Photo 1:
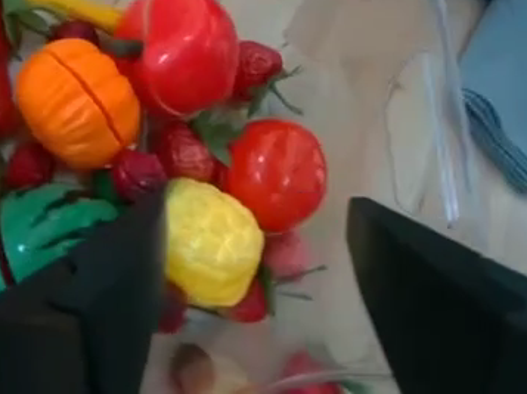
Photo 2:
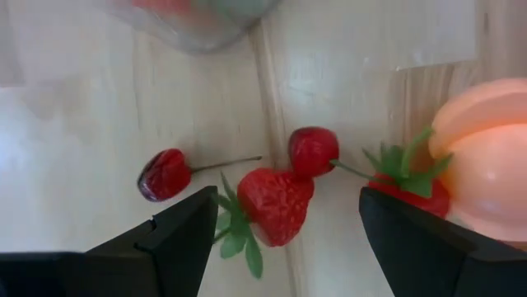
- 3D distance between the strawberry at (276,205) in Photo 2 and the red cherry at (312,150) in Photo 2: 27mm
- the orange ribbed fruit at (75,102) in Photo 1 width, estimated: 40mm
